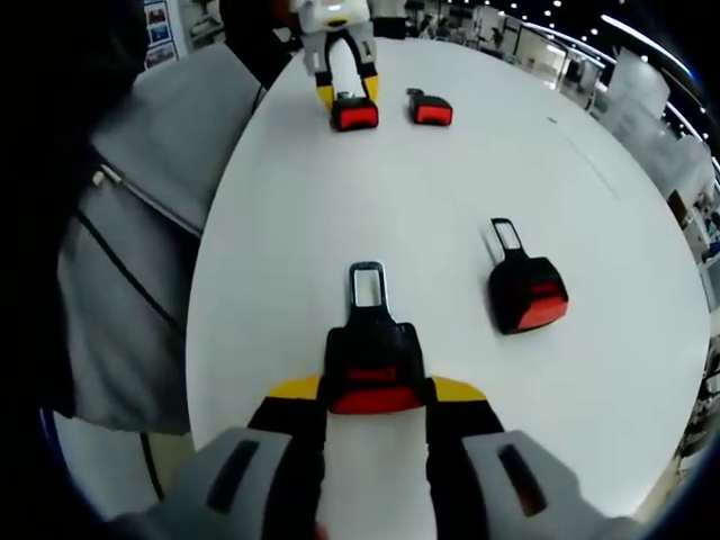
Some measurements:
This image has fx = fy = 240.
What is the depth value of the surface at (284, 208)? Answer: 19.2 cm
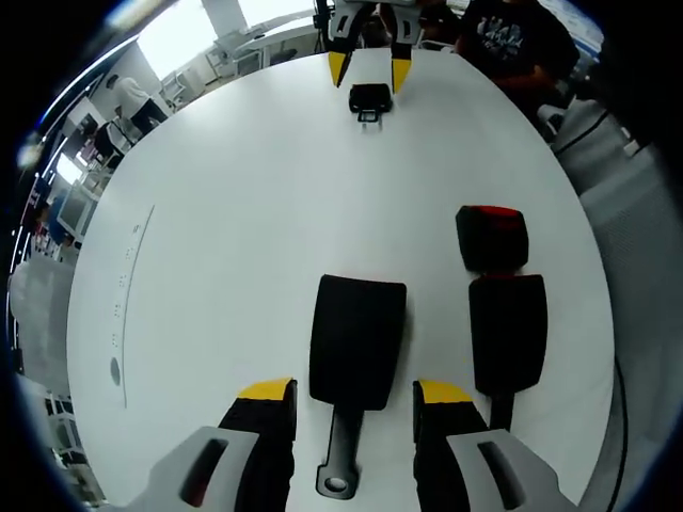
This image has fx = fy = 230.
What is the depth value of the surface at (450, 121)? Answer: 20.0 cm
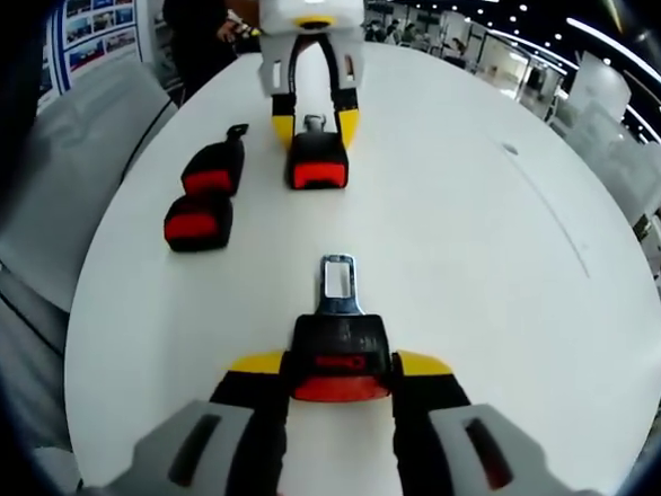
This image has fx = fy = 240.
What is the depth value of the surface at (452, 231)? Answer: 18.8 cm
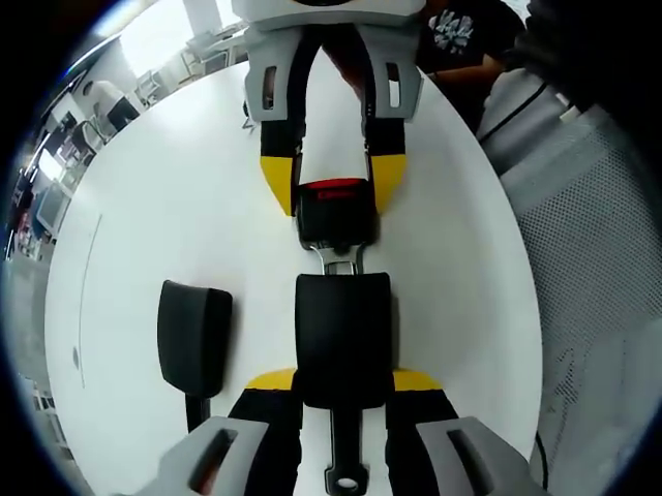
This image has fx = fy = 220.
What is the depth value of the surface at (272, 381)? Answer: 8.4 cm
